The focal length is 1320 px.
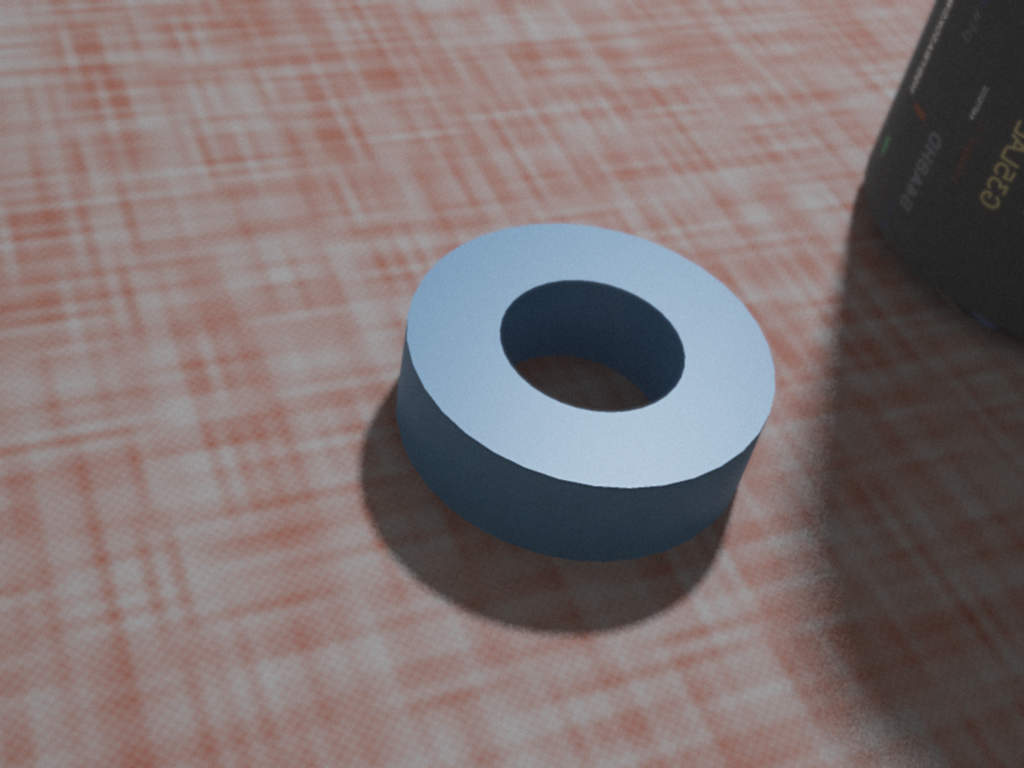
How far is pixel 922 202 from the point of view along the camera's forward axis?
26.6cm

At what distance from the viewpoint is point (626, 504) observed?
20.4 centimetres

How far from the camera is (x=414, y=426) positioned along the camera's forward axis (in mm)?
218

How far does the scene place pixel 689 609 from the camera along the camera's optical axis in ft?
0.691

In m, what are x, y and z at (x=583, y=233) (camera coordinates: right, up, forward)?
(0.013, 0.028, 0.243)

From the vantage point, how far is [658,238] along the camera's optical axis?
27.6 cm

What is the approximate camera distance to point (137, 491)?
0.689 feet

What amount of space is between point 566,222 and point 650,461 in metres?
0.084

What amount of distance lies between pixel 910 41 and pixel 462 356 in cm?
20.0

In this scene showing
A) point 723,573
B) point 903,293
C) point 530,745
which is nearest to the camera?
point 530,745

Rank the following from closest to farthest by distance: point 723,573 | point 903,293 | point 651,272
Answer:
point 723,573
point 651,272
point 903,293

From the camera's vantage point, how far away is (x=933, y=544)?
0.750 feet

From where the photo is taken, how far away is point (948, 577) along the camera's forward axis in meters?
0.224

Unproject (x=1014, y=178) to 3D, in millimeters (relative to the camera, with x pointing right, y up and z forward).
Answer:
(94, 38, 246)

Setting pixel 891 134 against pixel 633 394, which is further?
pixel 891 134

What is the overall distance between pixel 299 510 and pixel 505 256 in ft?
0.193

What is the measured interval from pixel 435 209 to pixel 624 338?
0.055 meters

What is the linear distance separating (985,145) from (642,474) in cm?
10.1

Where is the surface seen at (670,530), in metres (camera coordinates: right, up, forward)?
(0.026, -0.024, 0.214)

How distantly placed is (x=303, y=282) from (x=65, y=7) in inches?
4.17

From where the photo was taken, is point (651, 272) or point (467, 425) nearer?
point (467, 425)

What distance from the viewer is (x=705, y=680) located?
0.202 m

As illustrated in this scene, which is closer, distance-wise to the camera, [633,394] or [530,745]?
[530,745]
